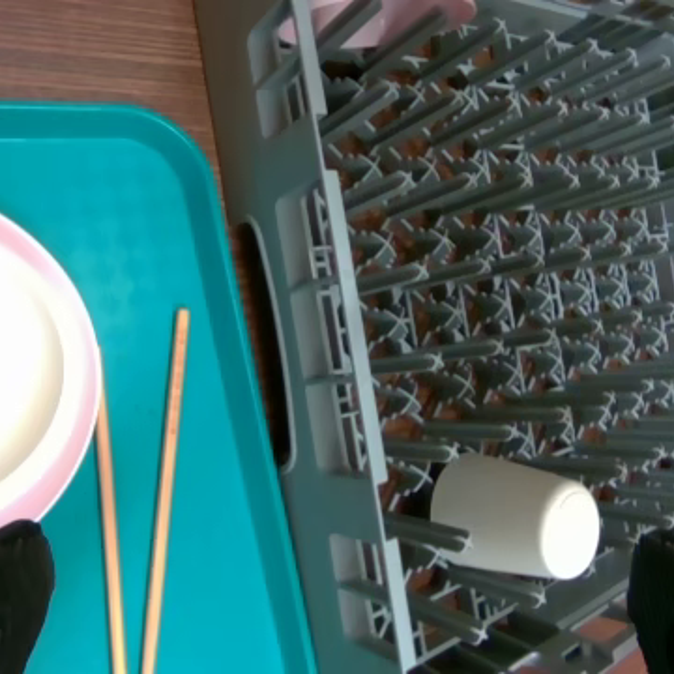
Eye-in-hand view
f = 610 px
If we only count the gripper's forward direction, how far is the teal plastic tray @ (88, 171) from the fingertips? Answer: 27.4 cm.
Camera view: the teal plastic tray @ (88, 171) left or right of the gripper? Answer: Left.
